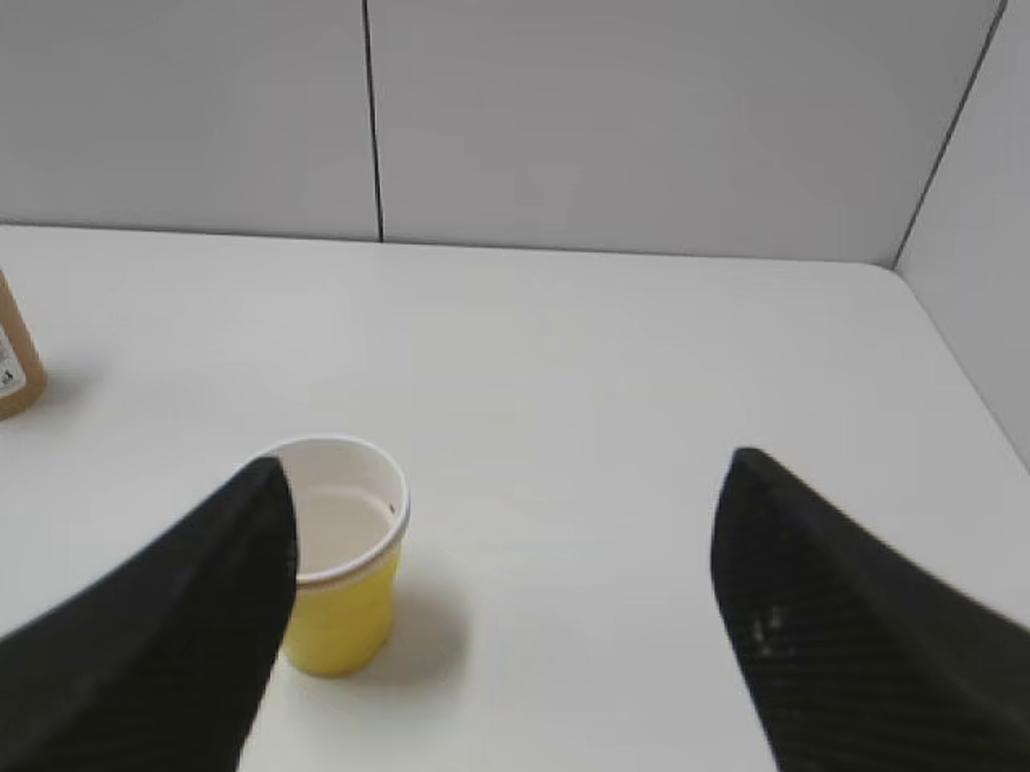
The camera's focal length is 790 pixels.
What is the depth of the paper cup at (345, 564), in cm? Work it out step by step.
Actual size: about 9.4 cm
Endpoints: (333, 438), (356, 669)
Apparent size = sqrt((356 - 333)^2 + (669 - 438)^2) = 232 px
Depth = focal length * actual size / apparent size = 790 * 9.4 / 232 = 32.0 cm
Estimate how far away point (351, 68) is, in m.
0.514
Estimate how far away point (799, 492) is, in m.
0.106
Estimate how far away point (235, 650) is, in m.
0.096
